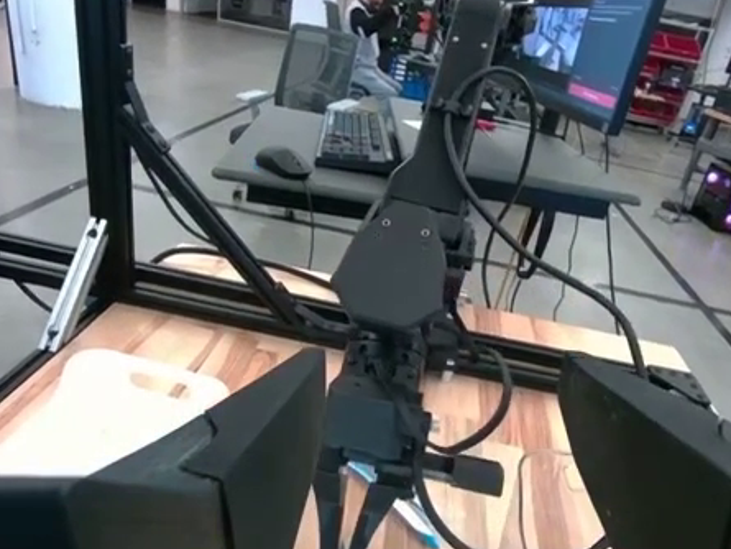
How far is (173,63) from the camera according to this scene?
5.18 m

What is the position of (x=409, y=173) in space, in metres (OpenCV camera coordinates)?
(0.033, -0.075, 0.396)

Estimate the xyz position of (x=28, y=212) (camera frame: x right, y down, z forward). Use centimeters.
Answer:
(-158.5, -29.0, 259.1)

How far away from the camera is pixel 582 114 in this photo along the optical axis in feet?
2.79

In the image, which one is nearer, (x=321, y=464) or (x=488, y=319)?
(x=321, y=464)

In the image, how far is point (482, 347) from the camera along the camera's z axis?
66.5cm

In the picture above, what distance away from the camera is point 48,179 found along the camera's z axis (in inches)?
115.30

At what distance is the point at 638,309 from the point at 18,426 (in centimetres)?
295.7

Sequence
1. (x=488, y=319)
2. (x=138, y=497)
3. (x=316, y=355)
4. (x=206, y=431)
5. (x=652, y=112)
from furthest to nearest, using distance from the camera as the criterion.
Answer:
(x=652, y=112) → (x=488, y=319) → (x=316, y=355) → (x=206, y=431) → (x=138, y=497)

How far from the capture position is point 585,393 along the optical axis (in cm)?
9.2

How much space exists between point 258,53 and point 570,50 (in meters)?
5.22

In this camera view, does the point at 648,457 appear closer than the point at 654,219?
Yes

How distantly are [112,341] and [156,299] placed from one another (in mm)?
79

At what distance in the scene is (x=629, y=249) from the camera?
11.917 ft

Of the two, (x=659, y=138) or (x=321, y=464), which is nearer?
(x=321, y=464)

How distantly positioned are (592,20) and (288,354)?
708mm

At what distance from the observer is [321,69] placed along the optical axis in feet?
9.54

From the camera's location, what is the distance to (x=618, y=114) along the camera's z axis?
2.516ft

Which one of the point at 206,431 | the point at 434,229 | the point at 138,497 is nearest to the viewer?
the point at 138,497

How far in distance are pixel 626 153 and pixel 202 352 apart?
5710 millimetres

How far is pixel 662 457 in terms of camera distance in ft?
0.23

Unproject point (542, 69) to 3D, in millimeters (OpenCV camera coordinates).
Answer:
(335, -385, 990)

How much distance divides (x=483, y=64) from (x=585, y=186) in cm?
68.7
